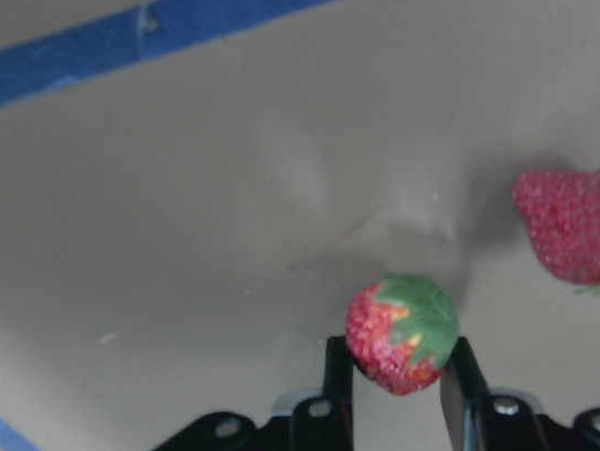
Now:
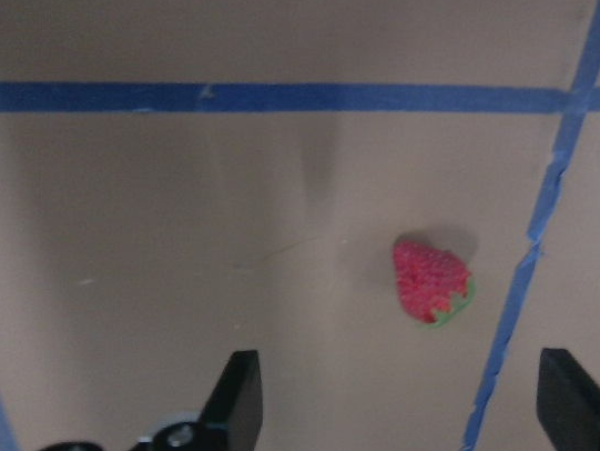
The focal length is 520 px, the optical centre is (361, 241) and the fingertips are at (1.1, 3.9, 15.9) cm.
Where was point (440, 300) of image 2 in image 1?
out of view
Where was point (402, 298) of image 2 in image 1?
[546, 260]
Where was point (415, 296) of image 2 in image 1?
[569, 253]
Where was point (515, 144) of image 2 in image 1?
out of view
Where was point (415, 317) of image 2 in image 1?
[574, 282]
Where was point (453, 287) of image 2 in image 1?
out of view
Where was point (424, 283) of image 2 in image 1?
[580, 231]
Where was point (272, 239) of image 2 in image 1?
[330, 220]
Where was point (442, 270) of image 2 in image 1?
out of view
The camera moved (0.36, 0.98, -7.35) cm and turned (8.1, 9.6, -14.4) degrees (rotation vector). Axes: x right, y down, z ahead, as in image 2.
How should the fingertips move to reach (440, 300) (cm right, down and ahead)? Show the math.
Match in image 1: out of view, so can't triangulate
Estimated depth ≈ 20.3 cm
Right of the camera = (x - centre x) * depth / focal length = (440 - 361) * 20.3 / 520 = 3.1 cm
Down from the camera = (y - centre y) * depth / focal length = (300 - 241) * 20.3 / 520 = 2.3 cm
From the fingertips = (right, down, depth) - fingertips = (3.1, 2.3, 20.3) - (1.1, 3.9, 15.9) = (2.0, -1.6, 4.4) cm
Between the fingers? no
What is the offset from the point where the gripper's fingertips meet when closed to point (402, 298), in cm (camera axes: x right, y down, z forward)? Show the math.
Match in image 1: (546, 260)
Lens distortion: small
Without the rotation = (546, 260) rotated by (-8.1, -9.6, 14.4) degrees = (437, 366)
Disparity in y = 366 - 298 = 68 px
Pixels from centre = 366 - 241 = 125 px
Depth = (focal length * move down - pixels from centre * move ahead) / disparity = (520 * 0.98 - 125 * (-7.35)) / 68 = (509.6 - (-918.75)) / 68 = 1428.35 / 68 = 21.0 cm
Right of the camera = (x - centre x) * depth / focal length = (402 - 361) * 21.0 / 520 = 1.7 cm
Down from the camera = (y - centre y) * depth / focal length = (298 - 241) * 21.0 / 520 = 2.3 cm
From the fingertips = (right, down, depth) - fingertips = (1.7, 2.3, 21.0) - (1.1, 3.9, 15.9) = (0.6, -1.6, 5.1) cm
Between the fingers? no
